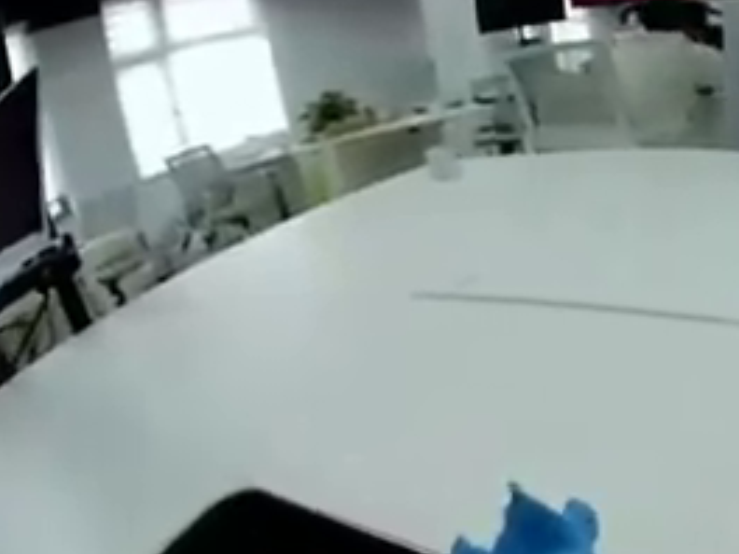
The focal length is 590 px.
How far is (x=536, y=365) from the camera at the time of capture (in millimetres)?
275

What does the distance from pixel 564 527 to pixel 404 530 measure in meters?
0.09

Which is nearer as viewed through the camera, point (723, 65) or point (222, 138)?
point (723, 65)

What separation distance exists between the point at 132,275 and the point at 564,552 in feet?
14.35

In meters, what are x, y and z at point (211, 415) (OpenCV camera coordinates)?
(-0.093, 0.075, 0.328)

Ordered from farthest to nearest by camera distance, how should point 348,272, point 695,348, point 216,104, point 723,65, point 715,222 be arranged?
point 216,104
point 723,65
point 348,272
point 715,222
point 695,348

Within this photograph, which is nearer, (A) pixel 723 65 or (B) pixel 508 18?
(A) pixel 723 65

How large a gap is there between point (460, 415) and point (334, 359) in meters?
0.12

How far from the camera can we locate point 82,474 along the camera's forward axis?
0.31 m

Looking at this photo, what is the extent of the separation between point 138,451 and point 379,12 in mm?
6980

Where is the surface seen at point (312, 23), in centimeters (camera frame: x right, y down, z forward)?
(-70.7, -276.1, 595.3)

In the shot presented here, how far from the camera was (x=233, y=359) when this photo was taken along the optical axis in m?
0.41

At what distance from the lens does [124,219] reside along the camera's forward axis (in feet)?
15.17

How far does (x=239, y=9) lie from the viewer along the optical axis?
5414mm

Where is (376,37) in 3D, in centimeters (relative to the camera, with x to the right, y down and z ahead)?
(-3.0, -279.3, 645.1)

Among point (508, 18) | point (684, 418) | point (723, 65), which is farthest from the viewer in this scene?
point (508, 18)

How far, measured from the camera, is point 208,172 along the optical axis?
413.1 centimetres

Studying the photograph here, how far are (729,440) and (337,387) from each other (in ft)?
0.65

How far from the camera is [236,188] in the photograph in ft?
13.95

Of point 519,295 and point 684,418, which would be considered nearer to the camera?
point 684,418

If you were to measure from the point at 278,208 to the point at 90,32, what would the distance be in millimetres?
2467

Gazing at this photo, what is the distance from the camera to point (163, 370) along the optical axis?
0.43 meters

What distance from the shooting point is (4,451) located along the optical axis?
0.40 meters
